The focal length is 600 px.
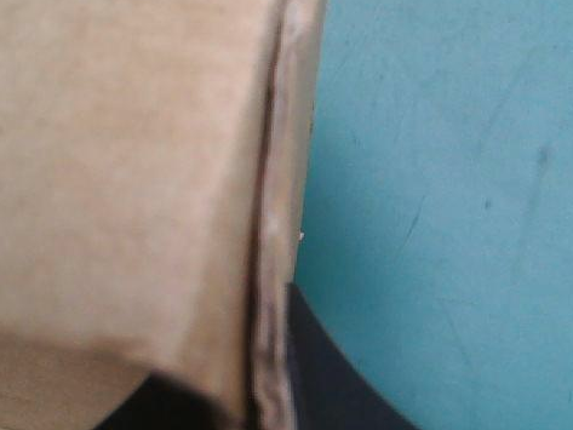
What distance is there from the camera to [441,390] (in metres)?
0.320

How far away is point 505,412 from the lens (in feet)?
1.041

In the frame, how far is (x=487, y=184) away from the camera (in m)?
0.317

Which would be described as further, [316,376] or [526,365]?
[526,365]

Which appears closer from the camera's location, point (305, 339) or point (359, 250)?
point (305, 339)

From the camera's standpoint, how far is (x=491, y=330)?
0.318m

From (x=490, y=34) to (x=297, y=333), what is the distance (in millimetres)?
267

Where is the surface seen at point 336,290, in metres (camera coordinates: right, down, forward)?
(0.026, 0.040, 0.326)

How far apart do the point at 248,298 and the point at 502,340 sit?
244 millimetres

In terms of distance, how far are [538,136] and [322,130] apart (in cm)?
10.9

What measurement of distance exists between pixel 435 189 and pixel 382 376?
101 mm

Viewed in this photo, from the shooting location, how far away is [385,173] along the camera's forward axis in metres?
0.322

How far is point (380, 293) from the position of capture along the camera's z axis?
32.3 centimetres

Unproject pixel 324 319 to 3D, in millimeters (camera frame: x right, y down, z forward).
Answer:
(20, 55, 326)

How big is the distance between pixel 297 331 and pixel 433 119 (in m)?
0.242

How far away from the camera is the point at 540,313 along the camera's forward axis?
31.5 centimetres

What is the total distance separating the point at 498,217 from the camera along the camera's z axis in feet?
1.040

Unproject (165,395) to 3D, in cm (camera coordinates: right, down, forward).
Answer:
(-1.6, 2.4, 8.1)

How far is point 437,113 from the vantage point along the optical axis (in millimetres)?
319

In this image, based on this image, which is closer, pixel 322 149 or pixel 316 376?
pixel 316 376
